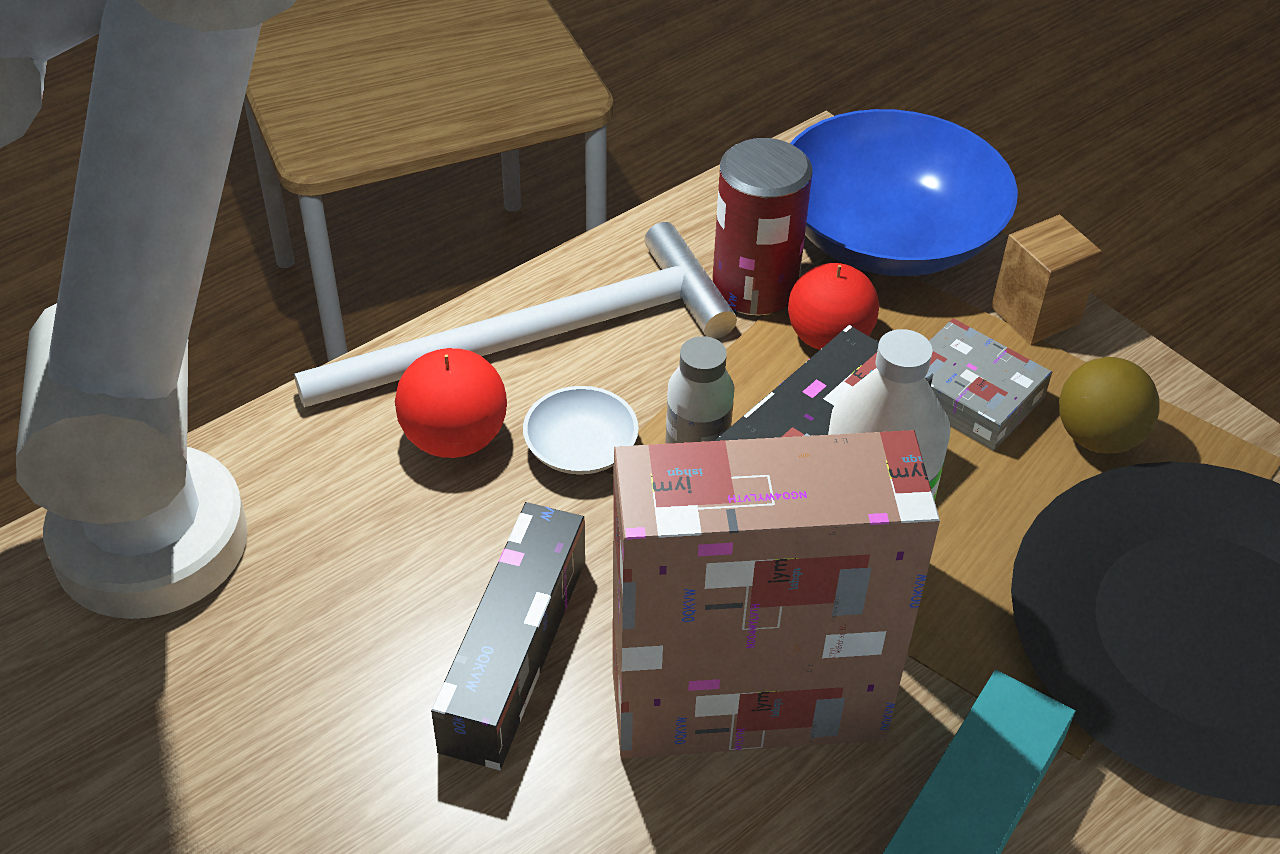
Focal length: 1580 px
What's the range from the camera to the point at (567, 422) in millimeters? Reply in plain English. Answer: Somewhere near 1115 mm.
Which object, the box located at (765, 589) or the hammer located at (541, 321), has more distance to the camera? Reply in plain English. Answer: The farther one is the hammer.
Does the camera see the bowl located at (903, 191) from a shorter distance than the point at (808, 633)? Return a boolean. Answer: False
Pick the nearer of the point at (842, 189) and the point at (928, 803). Reply in plain English. Answer: Should be the point at (928, 803).
What's the depth to the can located at (760, 224) in millimeters? Reply in plain English. Answer: 1128 mm from the camera.
For this image, determine the depth of the point at (552, 471). Answer in millimeters. Reply in plain English. Answer: Approximately 1092 mm.
